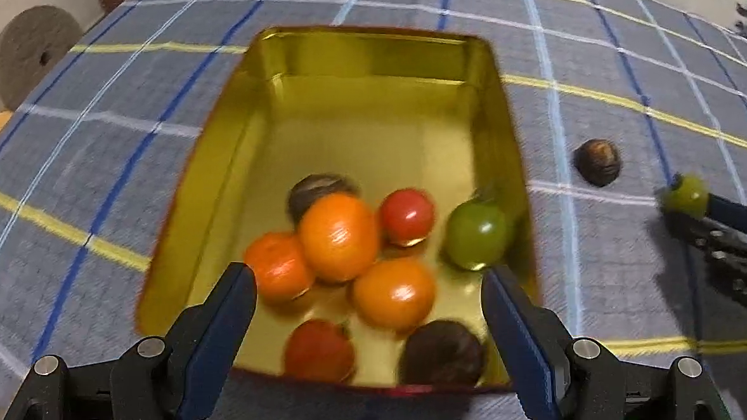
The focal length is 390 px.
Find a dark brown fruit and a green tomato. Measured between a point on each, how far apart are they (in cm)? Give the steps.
Dark brown fruit: pixel (441, 353), depth ≈ 15.3 cm
Green tomato: pixel (479, 233), depth ≈ 18.9 cm
Offset across the image ≈ 5.3 cm
Depth offset = 18.9 - 15.3 = 3.6 cm
Straight-line distance = sqrt(offset across the image^2 + depth offset^2) = sqrt(5.3^2 + 3.6^2) = 6.4 cm
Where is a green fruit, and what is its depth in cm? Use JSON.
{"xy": [687, 195], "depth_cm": 20.1}
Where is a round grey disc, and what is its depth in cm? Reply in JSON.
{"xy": [53, 26], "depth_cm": 111.5}
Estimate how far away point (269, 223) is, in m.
0.230
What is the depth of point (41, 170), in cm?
25.7
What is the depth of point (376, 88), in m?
0.305
